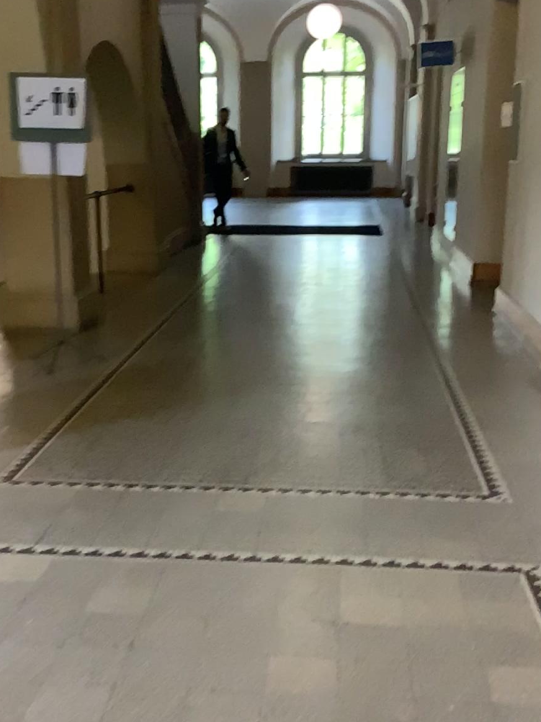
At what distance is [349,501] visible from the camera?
4.12 meters

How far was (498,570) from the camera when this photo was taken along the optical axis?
3.47 meters

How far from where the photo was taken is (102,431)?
497cm

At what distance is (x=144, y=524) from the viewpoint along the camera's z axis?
385 cm

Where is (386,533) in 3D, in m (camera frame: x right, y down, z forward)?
(0.44, 0.66, 3.79)

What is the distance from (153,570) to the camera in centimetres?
343

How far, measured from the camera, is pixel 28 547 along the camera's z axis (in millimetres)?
3613

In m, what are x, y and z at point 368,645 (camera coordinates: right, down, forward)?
(0.29, 0.84, 2.92)

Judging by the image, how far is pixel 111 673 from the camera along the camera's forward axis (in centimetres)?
274

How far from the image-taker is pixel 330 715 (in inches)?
101

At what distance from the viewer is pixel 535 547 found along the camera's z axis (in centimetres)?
368
